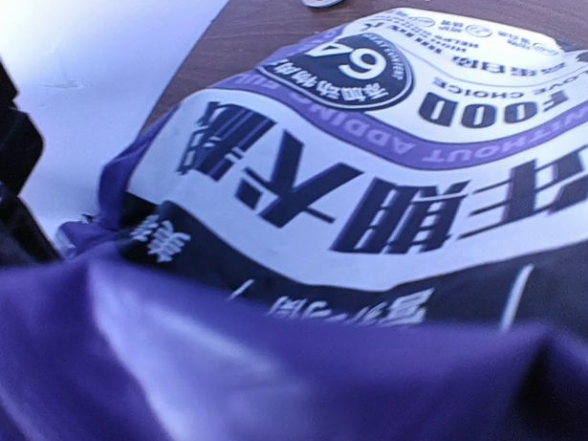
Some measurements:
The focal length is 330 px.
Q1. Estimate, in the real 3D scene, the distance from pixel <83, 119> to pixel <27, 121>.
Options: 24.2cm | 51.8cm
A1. 51.8cm

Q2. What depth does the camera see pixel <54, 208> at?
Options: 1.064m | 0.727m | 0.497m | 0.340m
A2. 0.497m

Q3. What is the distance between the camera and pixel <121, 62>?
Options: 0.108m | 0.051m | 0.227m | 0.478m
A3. 0.478m

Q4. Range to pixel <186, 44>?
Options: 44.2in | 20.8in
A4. 20.8in

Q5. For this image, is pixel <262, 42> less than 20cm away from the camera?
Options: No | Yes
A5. No

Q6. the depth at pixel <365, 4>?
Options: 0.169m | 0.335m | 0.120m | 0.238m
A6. 0.335m

